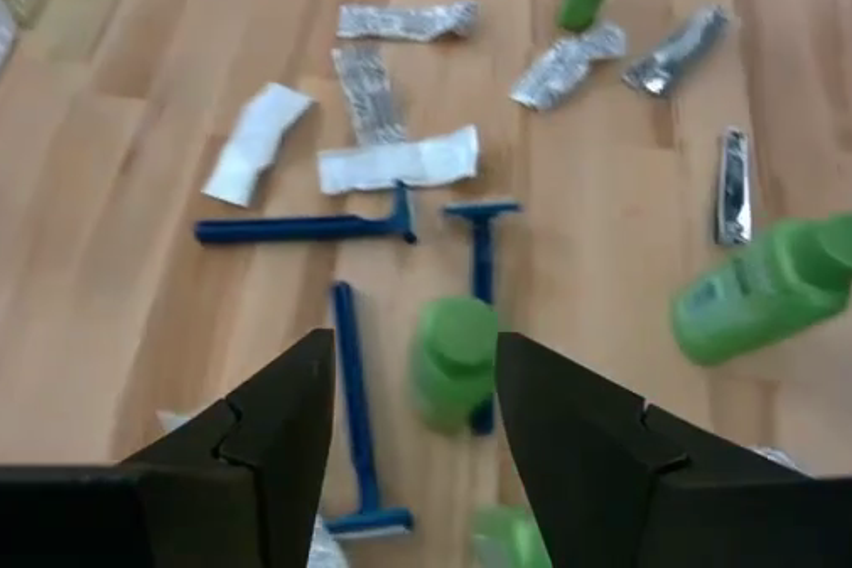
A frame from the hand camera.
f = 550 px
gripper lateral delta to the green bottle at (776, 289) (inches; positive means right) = 5.5
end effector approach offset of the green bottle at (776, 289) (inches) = 3.4
